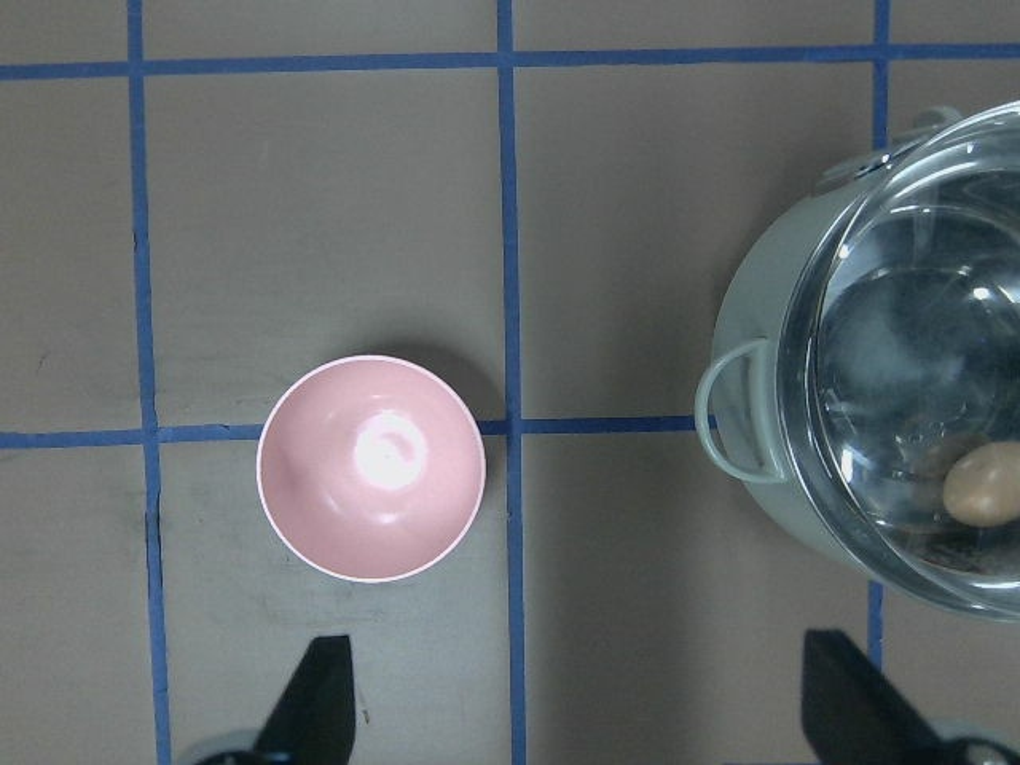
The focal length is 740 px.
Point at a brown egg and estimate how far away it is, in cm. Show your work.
Position in the image: (982, 482)
Opposite edges: (981, 447), (981, 526)
Size in pixels = 526 − 447 = 79 px
True size ≈ 4.6 cm
Depth = focal length × true size / size in pixels = 740 × 4.6 / 79 = 43.1 cm
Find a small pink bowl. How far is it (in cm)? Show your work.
Position in the image: (370, 469)
Opposite edges: (257, 468), (485, 468)
Size in pixels = 485 − 257 = 228 px
True size ≈ 13.5 cm
Depth = focal length × true size / size in pixels = 740 × 13.5 / 228 = 43.8 cm
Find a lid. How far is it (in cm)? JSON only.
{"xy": [901, 335], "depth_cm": 43.7}
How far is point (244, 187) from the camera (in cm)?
48.2
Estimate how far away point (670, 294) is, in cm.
48.4
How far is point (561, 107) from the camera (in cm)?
47.9
